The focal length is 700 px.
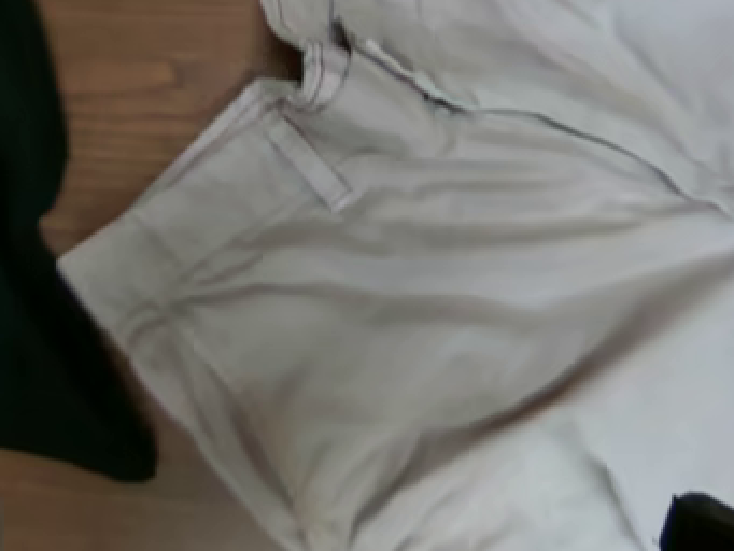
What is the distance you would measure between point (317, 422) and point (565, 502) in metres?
0.132

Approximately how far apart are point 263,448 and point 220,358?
5.1cm

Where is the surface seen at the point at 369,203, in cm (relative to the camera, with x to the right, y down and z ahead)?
(0.0, -3.5, 34.3)

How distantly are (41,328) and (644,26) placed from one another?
1.044ft

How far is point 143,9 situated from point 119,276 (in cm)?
13.1

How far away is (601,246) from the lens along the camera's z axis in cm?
34.6

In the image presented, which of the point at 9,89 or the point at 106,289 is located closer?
the point at 9,89

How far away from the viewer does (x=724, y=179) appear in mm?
343

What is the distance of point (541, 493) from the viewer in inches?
14.11

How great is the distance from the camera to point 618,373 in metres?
0.352

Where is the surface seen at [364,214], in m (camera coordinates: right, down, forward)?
(-0.002, -0.030, 0.343)

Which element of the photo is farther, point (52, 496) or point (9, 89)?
point (52, 496)

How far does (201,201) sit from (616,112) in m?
0.205

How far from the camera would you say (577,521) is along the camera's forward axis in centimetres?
36.0

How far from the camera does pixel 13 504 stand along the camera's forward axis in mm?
356

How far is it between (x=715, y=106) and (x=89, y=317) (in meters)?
0.323

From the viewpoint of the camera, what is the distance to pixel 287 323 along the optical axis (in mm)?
348

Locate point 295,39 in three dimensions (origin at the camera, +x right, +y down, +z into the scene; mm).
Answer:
(-35, -113, 334)

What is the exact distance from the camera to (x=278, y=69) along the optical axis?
0.336 meters

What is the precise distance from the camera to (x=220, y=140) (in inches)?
13.34
